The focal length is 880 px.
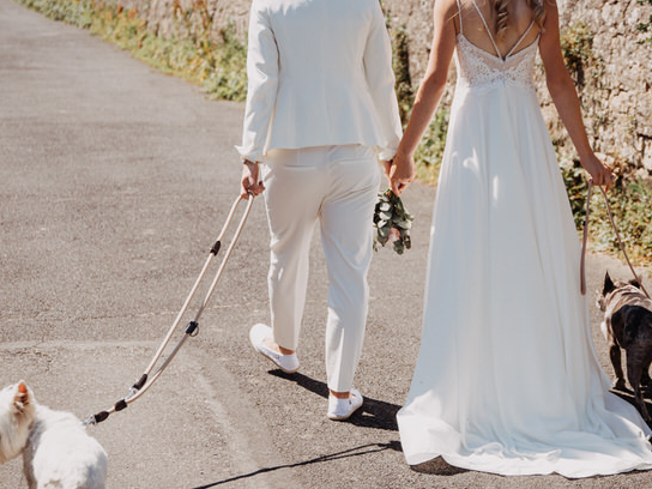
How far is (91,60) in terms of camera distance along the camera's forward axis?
16285 millimetres

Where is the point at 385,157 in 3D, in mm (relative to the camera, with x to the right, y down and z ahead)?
(283, -413, 4173)

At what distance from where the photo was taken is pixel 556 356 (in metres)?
3.94

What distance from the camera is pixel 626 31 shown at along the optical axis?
21.8ft

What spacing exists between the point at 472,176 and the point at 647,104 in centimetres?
319

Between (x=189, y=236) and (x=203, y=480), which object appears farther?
(x=189, y=236)

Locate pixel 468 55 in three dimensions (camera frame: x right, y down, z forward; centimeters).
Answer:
(64, -85, 392)

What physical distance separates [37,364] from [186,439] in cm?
112

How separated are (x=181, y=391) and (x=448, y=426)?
4.59 ft

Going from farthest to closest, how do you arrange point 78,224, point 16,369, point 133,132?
point 133,132, point 78,224, point 16,369

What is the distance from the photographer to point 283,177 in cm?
398

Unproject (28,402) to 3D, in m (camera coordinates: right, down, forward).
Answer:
(-1.01, 0.54, 3.05)

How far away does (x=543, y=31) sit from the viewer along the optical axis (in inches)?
153

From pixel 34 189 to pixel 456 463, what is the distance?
17.7ft

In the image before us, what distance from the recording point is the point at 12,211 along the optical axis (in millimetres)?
7246

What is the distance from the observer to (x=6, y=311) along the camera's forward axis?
5.32 metres

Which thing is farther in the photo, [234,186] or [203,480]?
[234,186]

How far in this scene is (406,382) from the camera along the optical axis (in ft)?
14.9

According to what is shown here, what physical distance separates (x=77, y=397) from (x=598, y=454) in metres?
2.44

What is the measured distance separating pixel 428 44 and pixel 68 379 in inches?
232

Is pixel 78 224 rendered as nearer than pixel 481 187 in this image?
No

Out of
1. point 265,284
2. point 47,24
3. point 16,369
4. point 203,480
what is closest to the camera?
point 203,480

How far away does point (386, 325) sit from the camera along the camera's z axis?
530 centimetres
